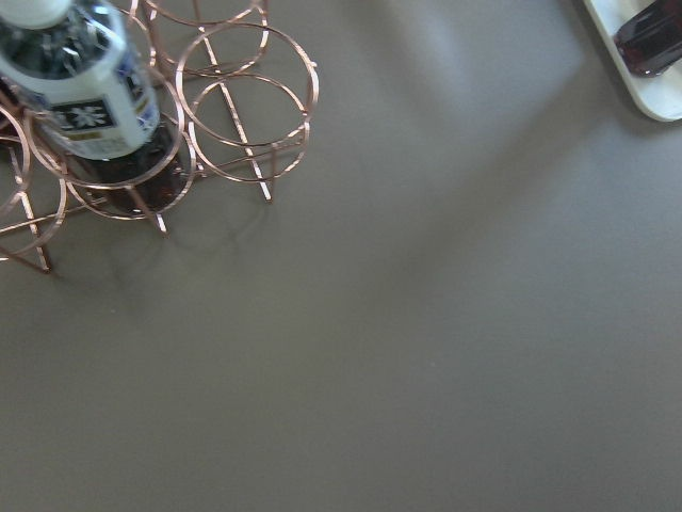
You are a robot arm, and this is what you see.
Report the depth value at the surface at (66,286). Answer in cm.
About 37.4 centimeters.

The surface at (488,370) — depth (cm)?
Its depth is about 41.4 centimeters.

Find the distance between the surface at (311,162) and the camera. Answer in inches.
Roughly 17.1 inches.

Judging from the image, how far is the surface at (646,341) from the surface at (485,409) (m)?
Looks like 0.169 meters.

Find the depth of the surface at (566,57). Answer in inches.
Depth: 20.1 inches.

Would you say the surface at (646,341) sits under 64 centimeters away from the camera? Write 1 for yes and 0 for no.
1

